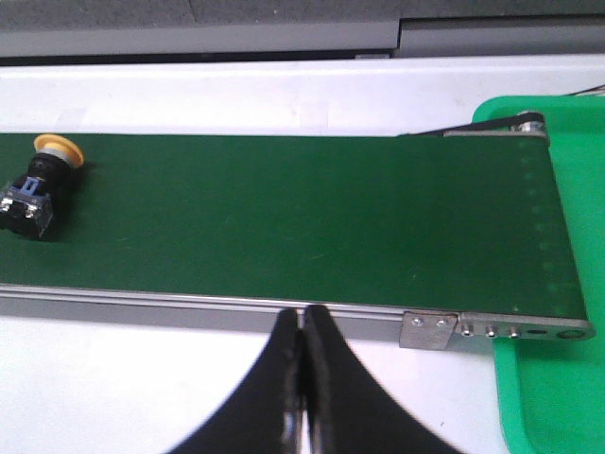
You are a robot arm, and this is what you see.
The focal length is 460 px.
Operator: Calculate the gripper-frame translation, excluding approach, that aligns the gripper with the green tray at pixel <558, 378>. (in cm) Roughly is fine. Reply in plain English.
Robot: Roughly 18 centimetres to the right and 15 centimetres down.
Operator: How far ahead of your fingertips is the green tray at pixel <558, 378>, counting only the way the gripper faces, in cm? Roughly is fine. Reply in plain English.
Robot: The green tray at pixel <558, 378>: 17 centimetres.
